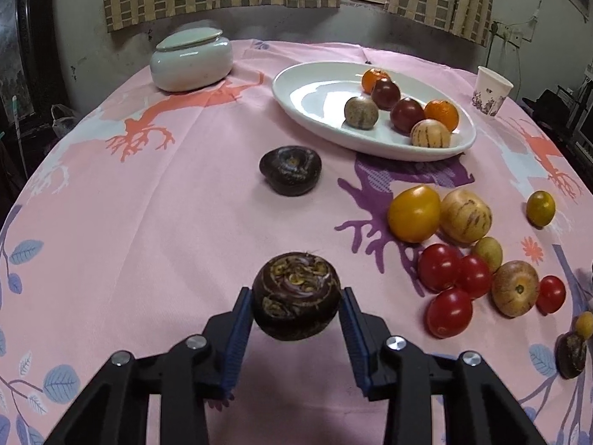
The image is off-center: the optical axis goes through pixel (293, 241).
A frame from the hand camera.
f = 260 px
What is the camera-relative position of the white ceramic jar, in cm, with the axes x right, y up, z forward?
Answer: (-14.4, 24.2, 29.7)
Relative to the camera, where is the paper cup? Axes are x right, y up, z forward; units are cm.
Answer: (32.8, 23.0, 29.6)
